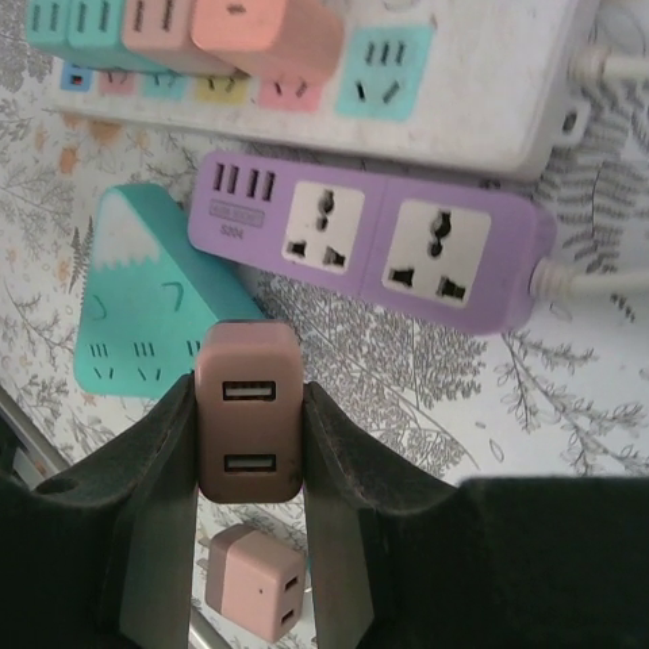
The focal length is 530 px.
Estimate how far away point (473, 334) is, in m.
0.184
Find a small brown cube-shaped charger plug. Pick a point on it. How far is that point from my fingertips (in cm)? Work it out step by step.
Where the fingertips would meet: at (253, 390), depth ≈ 14.9 cm
Small brown cube-shaped charger plug: at (254, 580), depth ≈ 25.7 cm
Forward = object depth − fingertip depth = 25.7 − 14.9 = 10.8 cm
Right of the fingertips ≈ -0.1 cm
Down from the fingertips ≈ 10.6 cm
Total distance = √(forward² + right² + down²) = √(10.8² + (-0.1)² + 10.6²) = 15.1 cm
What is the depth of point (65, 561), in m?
0.047
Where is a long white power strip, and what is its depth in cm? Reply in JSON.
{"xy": [453, 84], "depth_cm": 18.4}
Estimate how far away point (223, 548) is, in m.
0.269
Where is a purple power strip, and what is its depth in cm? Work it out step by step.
Pixel: (441, 253)
Edge pixels: (350, 295), (385, 176)
Apparent size = √((385 − 350)² + (295 − 176)²) = 124 px
Actual size ≈ 4.8 cm
Distance = focal length × actual size / apparent size = 530 × 4.8 / 124 = 20.5 cm
